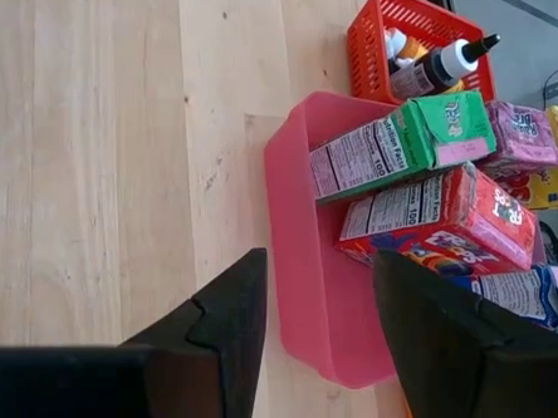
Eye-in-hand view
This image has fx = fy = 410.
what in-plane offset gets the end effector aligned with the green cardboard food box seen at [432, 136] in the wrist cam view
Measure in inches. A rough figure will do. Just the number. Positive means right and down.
3, 0

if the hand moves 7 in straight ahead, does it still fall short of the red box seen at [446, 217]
No.

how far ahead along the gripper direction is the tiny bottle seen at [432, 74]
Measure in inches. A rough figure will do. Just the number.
10

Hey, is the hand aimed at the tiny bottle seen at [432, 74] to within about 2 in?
No.

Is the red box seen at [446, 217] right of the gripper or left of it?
right

